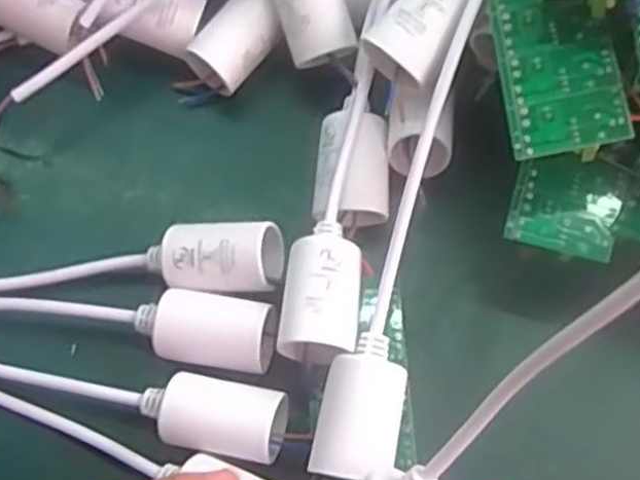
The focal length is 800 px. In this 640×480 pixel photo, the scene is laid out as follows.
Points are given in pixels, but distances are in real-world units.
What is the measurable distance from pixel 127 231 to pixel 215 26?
0.318 ft

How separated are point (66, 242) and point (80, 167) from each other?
0.117 feet

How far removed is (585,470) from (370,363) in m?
0.10

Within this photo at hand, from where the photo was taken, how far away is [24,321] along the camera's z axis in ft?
1.09

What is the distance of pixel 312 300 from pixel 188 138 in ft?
0.39

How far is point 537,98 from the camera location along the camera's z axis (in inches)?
10.99

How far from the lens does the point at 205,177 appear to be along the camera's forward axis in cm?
36.3

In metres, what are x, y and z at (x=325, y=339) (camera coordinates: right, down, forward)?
(0.002, 0.037, 0.286)

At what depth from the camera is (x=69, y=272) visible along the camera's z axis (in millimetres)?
335

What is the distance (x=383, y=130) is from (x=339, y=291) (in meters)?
0.08

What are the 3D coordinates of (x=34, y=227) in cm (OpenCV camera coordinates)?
(-12.3, -0.4, 35.0)

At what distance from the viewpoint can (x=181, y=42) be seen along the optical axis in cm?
35.9

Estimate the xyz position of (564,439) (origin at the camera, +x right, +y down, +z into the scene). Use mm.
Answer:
(95, 78, 302)

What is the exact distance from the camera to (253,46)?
1.163 feet

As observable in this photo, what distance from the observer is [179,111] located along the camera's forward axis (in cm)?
36.9

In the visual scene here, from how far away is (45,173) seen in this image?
1.187 ft

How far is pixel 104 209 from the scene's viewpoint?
350 mm

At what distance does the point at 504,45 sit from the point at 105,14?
0.561 ft
